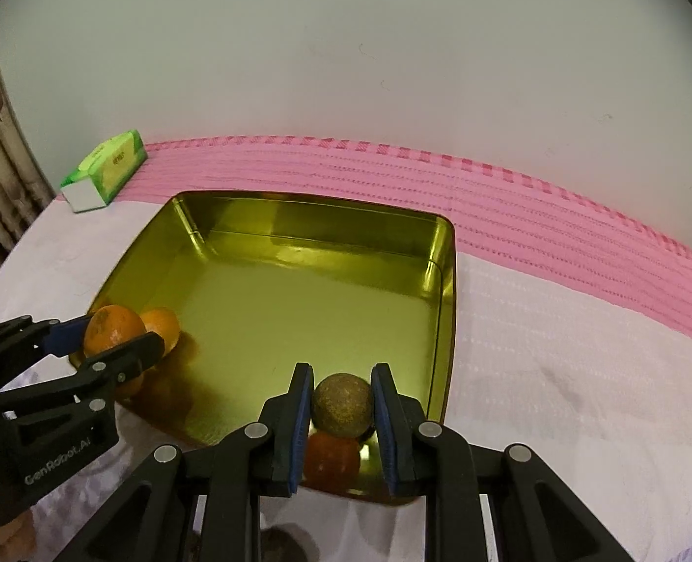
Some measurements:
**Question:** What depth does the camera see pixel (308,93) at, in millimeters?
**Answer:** 323 mm

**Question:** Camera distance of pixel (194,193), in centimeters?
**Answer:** 23.3 cm

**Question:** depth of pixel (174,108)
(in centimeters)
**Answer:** 37.6 cm

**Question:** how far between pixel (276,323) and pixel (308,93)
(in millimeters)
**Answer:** 289 mm

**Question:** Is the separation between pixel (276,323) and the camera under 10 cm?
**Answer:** no

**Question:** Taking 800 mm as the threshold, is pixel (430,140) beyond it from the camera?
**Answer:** no

